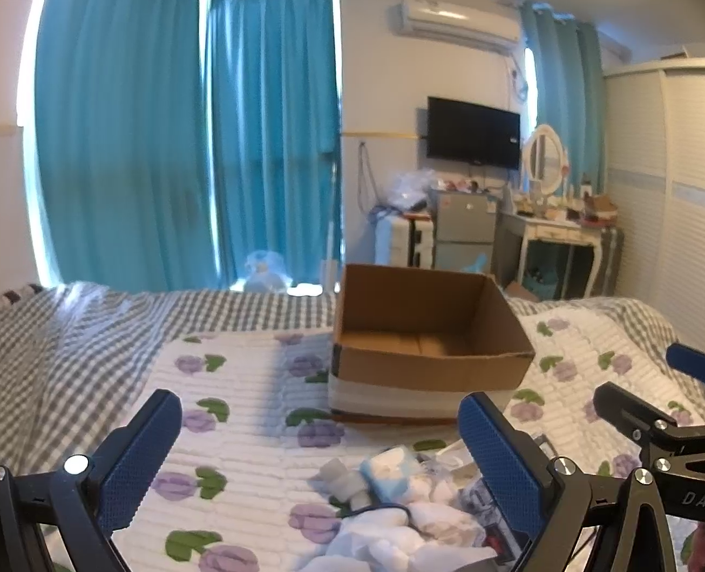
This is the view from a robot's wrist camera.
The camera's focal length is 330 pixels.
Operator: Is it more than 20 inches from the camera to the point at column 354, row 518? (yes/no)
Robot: No.
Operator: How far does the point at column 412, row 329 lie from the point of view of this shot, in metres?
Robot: 0.502
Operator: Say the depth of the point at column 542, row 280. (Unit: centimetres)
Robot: 204.2
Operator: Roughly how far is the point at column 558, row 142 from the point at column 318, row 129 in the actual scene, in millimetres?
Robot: 1778
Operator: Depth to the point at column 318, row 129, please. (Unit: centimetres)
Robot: 207.4
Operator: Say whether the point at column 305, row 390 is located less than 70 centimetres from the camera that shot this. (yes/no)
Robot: Yes.
